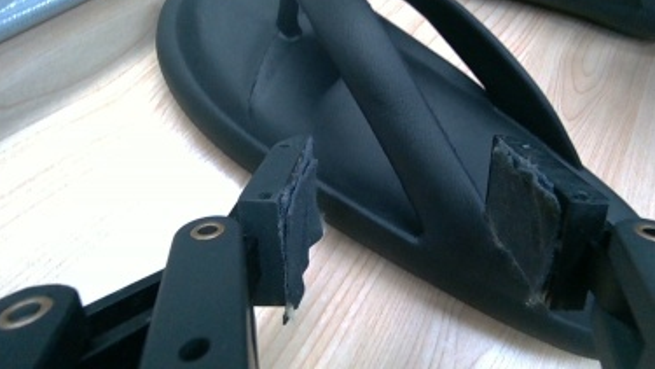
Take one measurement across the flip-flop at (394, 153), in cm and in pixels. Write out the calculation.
True size ≈ 11.9 cm
Endpoints: (344, 231), (479, 23)
Size in the image = √((479 - 344)² + (231 - 23)²) = 248 px
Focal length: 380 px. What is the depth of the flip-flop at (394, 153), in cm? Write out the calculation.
Depth = focal length × true size / size in the image = 380 × 11.9 / 248 = 18.2 cm
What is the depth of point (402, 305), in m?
0.168
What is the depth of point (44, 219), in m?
0.144
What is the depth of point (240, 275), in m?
0.060
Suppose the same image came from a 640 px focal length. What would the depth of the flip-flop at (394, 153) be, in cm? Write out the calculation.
Depth = focal length × true size / size in the image = 640 × 11.9 / 248 = 30.7 cm
